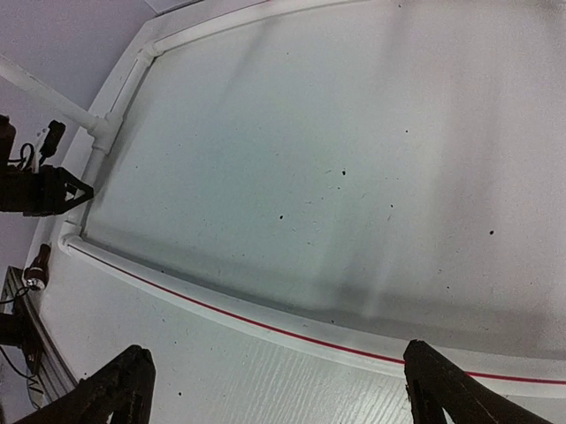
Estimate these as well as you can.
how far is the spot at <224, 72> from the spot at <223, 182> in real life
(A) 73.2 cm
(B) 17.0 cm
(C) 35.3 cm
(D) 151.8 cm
(B) 17.0 cm
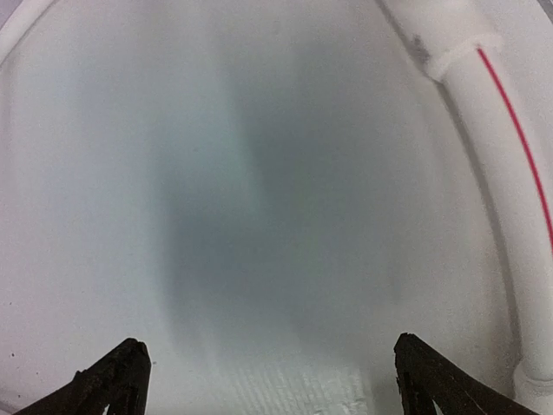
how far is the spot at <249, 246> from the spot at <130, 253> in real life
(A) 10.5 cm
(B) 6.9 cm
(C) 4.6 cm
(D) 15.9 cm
(B) 6.9 cm
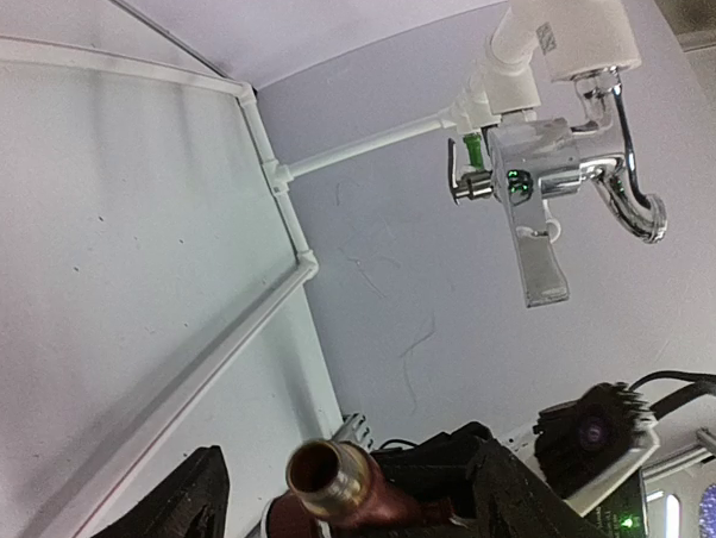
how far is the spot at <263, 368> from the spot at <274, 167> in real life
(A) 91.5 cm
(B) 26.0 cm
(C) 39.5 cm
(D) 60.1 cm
(C) 39.5 cm
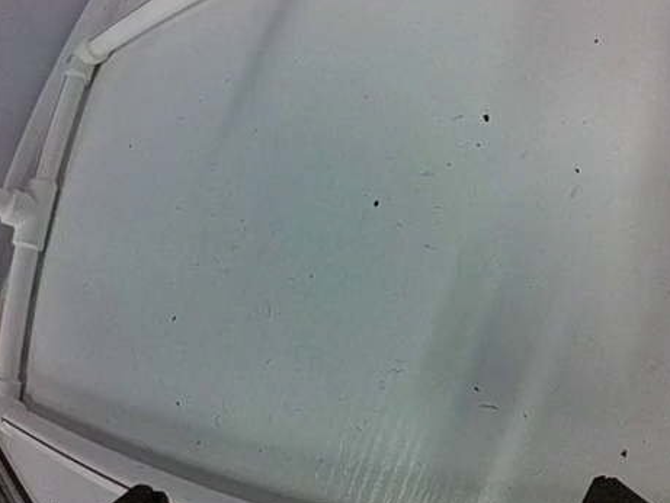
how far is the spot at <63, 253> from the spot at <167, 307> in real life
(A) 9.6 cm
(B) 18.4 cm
(B) 18.4 cm
